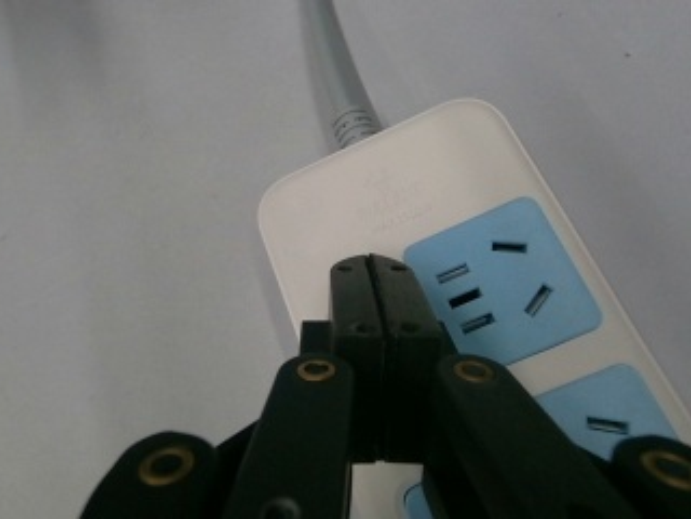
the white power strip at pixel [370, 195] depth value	0.12m.
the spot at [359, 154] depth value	0.13m.
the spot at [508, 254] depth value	0.11m.
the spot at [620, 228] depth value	0.14m.
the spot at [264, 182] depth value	0.16m.
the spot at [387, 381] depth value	0.07m.
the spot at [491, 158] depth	0.12m.
